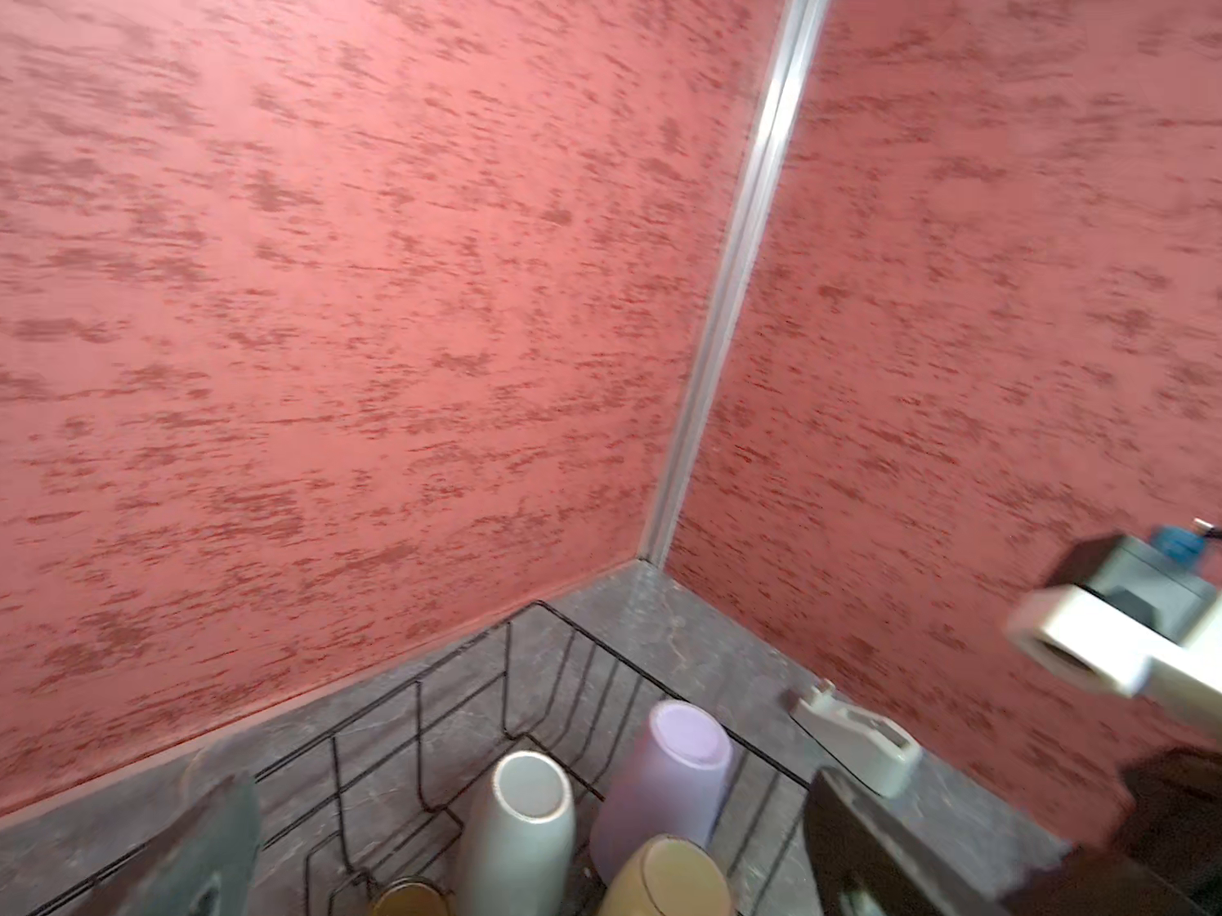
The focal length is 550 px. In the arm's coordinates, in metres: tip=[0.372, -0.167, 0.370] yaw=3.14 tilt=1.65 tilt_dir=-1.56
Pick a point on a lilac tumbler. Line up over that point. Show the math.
Lilac tumbler: pixel (669, 788)
Going straight down, the gripper lands: below the image
Gap right in the image ~ 0.137 m
Gap up in the image ~ 0.213 m
Image right, in the arm's axes = (cos(yaw), sin(yaw)) = (cos(3.14), sin(3.14)) = (-1.000, 0.002)
Image up, in the arm's axes = (-sin(yaw), cos(yaw)) = (-0.002, -1.000)
Move = gap right * image right + gap up * image up = 0.137 * (-1.000, 0.002) + 0.213 * (-0.002, -1.000) = (-0.137, -0.213) m
New position = tip + move = (0.372, -0.167) + (-0.137, -0.213) = (0.235, -0.380) m
Length of the move = sqrt((-0.137)**2 + (-0.213)**2) = 0.253 m
Lined up already (within 0.02 m)? 0.253 >= 0.02, so no
